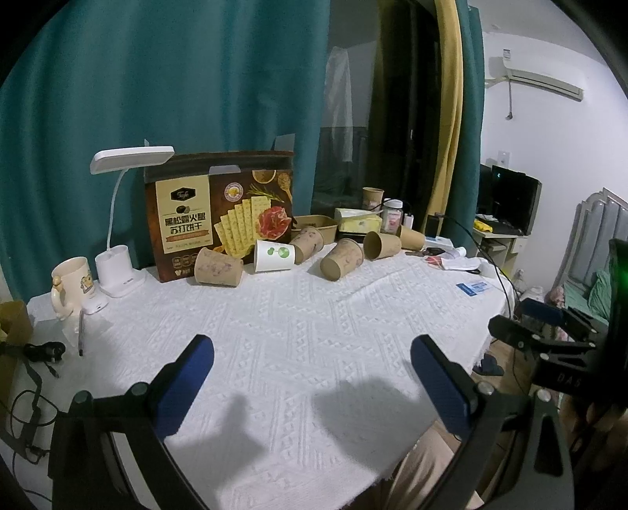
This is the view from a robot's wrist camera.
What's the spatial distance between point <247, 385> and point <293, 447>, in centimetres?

9.9

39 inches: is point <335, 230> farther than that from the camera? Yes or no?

no

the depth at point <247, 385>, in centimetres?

26.6

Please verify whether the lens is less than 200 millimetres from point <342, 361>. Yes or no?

no

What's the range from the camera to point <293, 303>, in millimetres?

434

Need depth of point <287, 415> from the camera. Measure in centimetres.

23.4

